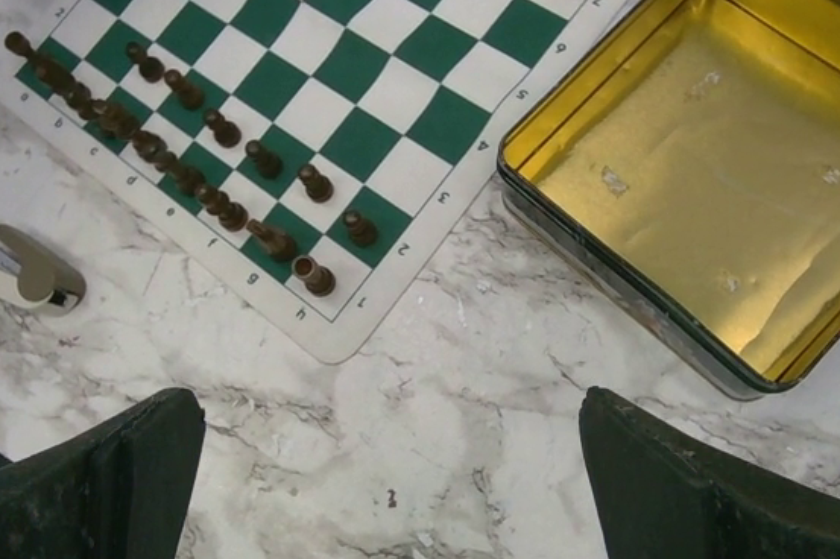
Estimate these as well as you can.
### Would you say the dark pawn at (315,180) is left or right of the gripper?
left

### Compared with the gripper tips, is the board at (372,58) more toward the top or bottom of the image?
top

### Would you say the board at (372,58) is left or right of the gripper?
left

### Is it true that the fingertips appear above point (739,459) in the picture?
yes

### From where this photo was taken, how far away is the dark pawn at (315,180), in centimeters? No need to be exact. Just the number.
37

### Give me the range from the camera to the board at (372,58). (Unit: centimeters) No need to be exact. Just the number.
40

